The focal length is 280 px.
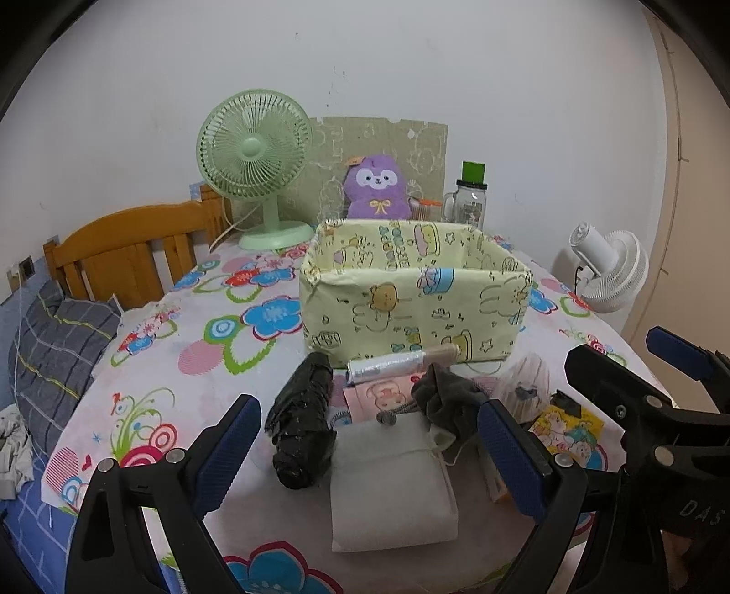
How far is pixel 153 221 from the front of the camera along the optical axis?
59.0 cm

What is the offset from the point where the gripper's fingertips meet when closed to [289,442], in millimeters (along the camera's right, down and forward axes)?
(-45, 37, 19)

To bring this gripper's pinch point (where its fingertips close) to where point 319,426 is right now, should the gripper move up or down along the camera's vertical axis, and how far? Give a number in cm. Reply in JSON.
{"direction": "down", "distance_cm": 2.8}

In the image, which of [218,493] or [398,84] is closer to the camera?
[218,493]

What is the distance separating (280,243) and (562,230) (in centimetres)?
85.8

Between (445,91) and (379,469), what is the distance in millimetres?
782

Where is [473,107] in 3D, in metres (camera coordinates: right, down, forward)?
(0.274, -0.551, 0.539)

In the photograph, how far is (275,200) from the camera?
0.544 m

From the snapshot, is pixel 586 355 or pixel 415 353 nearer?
pixel 586 355

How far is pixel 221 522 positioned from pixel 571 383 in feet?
0.682

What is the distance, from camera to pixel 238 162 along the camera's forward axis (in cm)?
39.3

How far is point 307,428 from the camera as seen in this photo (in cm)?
15.3

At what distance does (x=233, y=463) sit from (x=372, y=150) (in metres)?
0.703

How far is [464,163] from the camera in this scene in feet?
1.723

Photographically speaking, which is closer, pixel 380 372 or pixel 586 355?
pixel 586 355

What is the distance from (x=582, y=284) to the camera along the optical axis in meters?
0.666

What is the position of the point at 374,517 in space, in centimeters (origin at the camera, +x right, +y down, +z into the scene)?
(0.4, 10.5, 12.3)

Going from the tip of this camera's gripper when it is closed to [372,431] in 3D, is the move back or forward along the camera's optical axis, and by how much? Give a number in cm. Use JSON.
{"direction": "forward", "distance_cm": 4.0}

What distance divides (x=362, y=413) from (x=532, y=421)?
0.124m

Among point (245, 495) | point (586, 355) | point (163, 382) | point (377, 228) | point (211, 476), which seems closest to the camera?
point (211, 476)

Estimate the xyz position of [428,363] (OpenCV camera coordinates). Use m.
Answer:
(0.051, 0.036, 0.229)

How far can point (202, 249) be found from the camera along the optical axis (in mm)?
683

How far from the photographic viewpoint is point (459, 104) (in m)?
0.536

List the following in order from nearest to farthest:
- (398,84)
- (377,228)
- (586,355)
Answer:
(586,355) < (377,228) < (398,84)

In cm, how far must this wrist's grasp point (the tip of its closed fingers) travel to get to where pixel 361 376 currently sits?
9.5

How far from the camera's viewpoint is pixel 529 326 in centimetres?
31.7

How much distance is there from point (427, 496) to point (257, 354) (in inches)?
8.26
